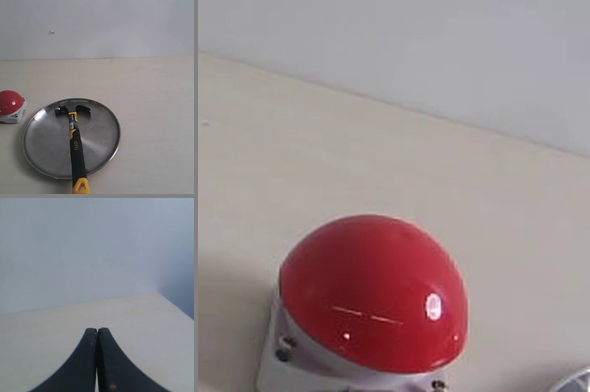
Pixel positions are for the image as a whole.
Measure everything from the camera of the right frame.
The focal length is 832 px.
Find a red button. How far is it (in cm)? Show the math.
Pixel: (373, 296)
Edge pixels: (275, 297), (467, 339)
Size in pixels = sqrt((467 - 275)**2 + (339 - 297)**2) = 197 px
Real size ~ 8.7 cm
Depth = focal length * real size / size in pixels = 832 * 8.7 / 197 = 36.7 cm
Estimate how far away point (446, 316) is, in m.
0.360
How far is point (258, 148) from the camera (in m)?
0.565
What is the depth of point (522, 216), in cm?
59.1
